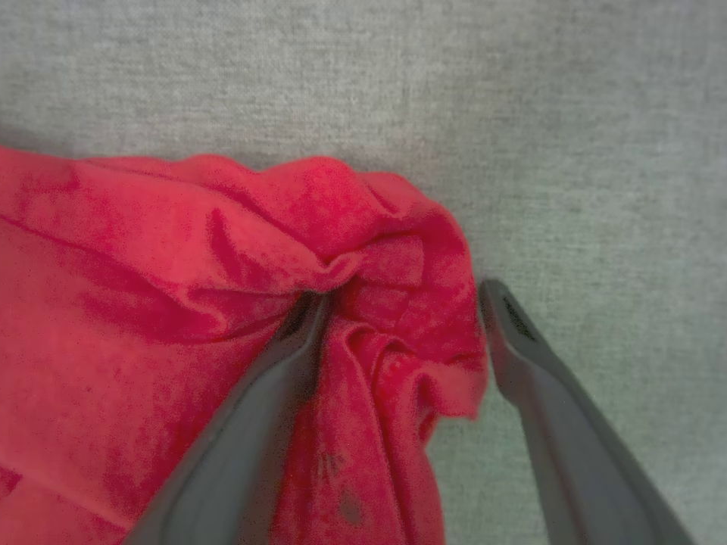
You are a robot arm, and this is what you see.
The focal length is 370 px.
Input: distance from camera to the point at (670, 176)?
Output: 8.7 centimeters
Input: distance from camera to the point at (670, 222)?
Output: 8.9 centimeters
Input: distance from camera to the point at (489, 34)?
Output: 8.6 centimeters
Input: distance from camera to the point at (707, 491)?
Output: 10.5 centimeters
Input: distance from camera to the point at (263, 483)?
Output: 6.6 centimeters
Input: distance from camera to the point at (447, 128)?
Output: 9.1 centimeters
